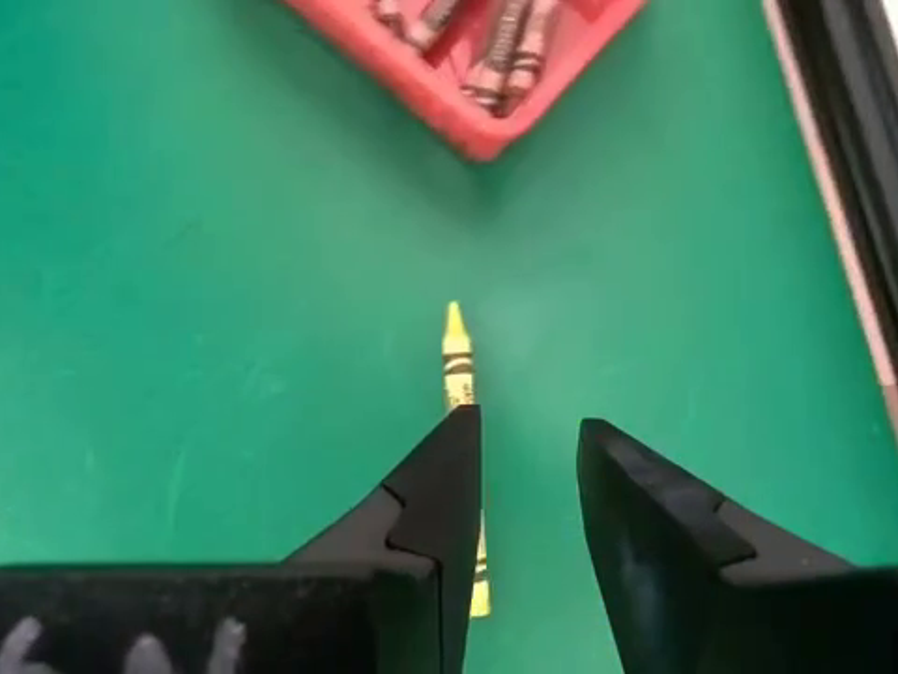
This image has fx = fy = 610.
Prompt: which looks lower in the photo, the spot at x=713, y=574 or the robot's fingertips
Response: the spot at x=713, y=574

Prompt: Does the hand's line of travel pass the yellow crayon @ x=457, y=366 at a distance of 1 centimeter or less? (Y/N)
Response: N

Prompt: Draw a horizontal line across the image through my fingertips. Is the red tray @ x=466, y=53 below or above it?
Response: above

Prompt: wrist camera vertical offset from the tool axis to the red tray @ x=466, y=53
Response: up: 7.4 centimeters

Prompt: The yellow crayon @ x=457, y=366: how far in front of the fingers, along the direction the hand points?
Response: 7.9 centimeters

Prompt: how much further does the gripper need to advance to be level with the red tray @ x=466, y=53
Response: 11.8 centimeters

